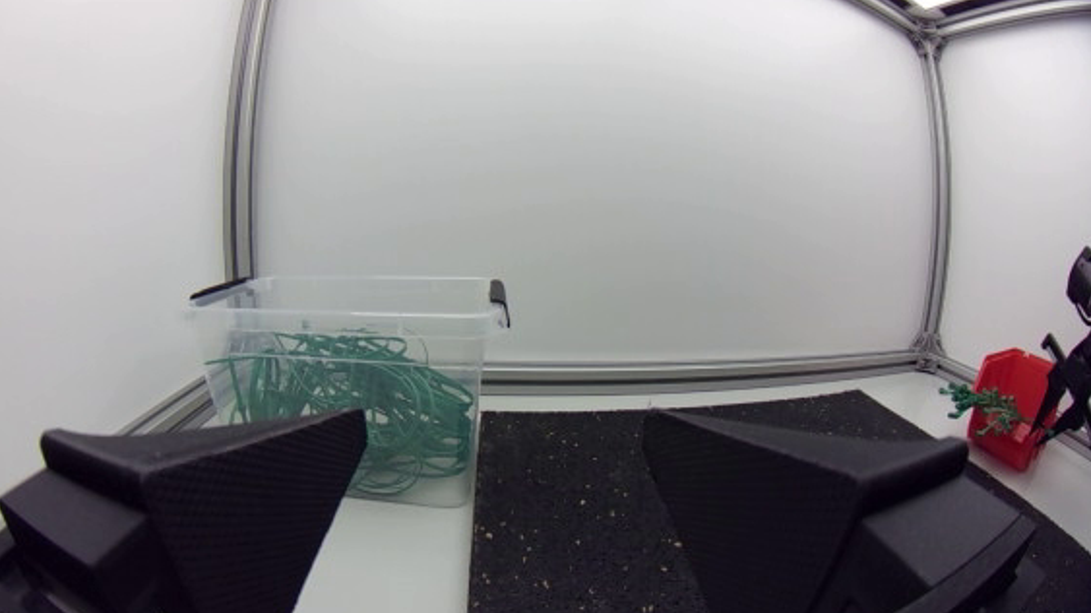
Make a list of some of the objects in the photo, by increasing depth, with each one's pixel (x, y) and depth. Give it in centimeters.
- clear plastic bin: [405, 352], 30.2 cm
- green cable: [419, 427], 32.5 cm

